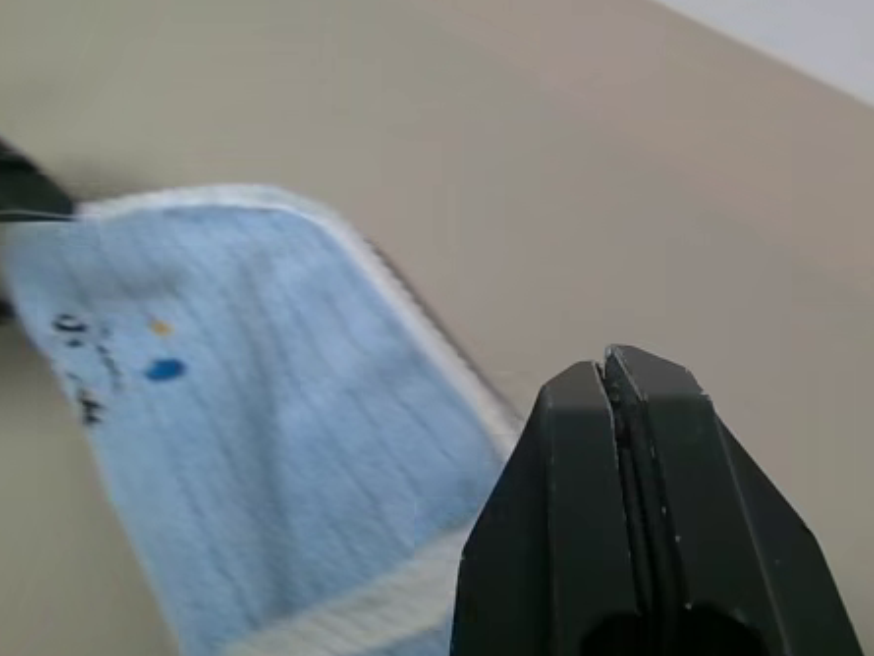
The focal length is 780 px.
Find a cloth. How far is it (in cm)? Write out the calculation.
Location: (301, 448)
Edge pixels: (139, 555), (493, 395)
Size in the image = sqrt((493 - 139)**2 + (555 - 395)**2) = 388 px
Real size ~ 10.3 cm
Distance = focal length * real size / size in the image = 780 * 10.3 / 388 = 20.7 cm
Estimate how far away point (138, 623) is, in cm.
16.9
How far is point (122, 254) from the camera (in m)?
0.248
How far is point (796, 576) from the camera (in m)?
0.062
